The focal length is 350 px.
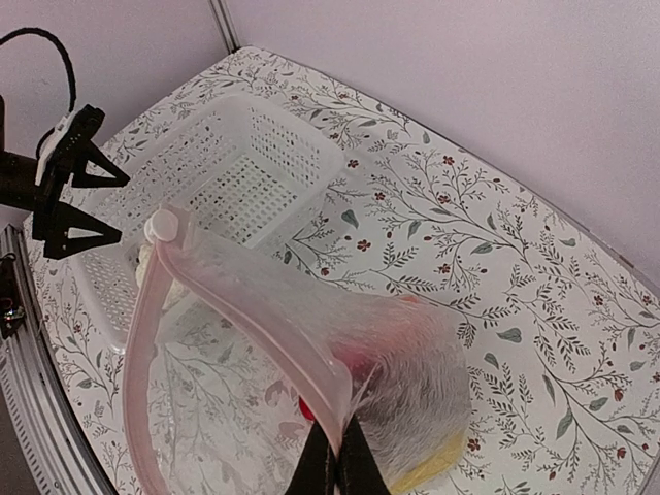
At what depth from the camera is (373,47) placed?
20.22 inches

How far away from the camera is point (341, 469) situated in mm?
67

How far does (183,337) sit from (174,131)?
0.969 feet

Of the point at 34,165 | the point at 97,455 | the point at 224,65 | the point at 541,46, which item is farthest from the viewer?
the point at 224,65

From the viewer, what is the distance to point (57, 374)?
41.0 cm

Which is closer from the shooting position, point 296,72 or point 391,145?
point 391,145

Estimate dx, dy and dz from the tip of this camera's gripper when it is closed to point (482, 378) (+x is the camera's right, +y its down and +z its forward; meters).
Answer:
(0.167, 0.097, 0.256)

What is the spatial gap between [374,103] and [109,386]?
621mm

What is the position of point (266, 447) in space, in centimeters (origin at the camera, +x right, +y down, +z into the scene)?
(-7.2, 22.5, 34.5)

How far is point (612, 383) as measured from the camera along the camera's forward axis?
31.2cm

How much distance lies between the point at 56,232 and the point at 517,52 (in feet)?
1.779

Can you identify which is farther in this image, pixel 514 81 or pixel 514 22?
pixel 514 81

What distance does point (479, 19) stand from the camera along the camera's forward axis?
34.3 centimetres

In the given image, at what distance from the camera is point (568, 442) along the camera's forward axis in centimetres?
29.2

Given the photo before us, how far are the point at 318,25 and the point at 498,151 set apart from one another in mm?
391

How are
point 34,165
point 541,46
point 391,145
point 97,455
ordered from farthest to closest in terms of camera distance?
point 391,145
point 97,455
point 541,46
point 34,165

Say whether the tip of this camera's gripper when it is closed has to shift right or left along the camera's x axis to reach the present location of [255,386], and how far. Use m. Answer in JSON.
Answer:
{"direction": "left", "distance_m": 0.090}

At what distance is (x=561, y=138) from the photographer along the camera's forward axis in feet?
1.227

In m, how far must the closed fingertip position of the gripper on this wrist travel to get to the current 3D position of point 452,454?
0.286

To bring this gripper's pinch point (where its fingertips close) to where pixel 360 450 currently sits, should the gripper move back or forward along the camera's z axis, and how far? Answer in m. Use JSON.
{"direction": "back", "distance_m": 0.022}

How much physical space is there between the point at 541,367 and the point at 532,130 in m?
0.305

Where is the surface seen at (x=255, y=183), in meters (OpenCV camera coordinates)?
(-0.117, -0.096, 0.527)

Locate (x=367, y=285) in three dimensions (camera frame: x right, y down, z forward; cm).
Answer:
(4.4, 4.8, 42.5)

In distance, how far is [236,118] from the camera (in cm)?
51.1

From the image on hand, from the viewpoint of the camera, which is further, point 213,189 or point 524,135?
point 213,189

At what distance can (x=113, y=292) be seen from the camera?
39.5 centimetres

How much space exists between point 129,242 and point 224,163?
0.202 meters
